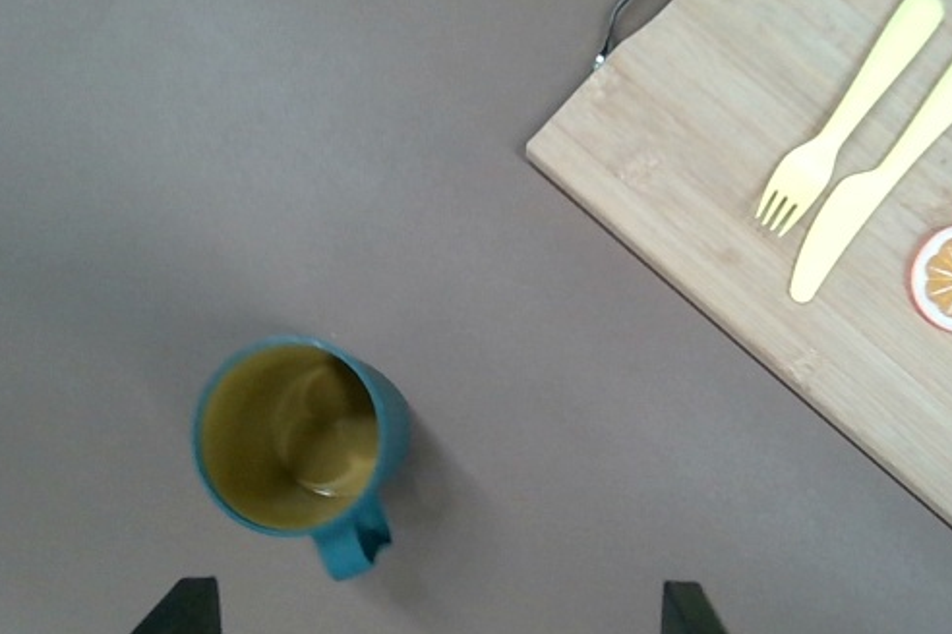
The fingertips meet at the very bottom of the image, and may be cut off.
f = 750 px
### Sideways, where's the bamboo cutting board seen at (668, 144) compared to the fingertips?
4.2 inches to the right

### Sideways, where's the cup seen at (298, 424) compared to the fingertips?
3.6 inches to the left

### depth of the bamboo cutting board seen at (668, 144)
15.8 inches

### How far forward until the jaws are level with the cup seen at (298, 424)?
9.6 inches

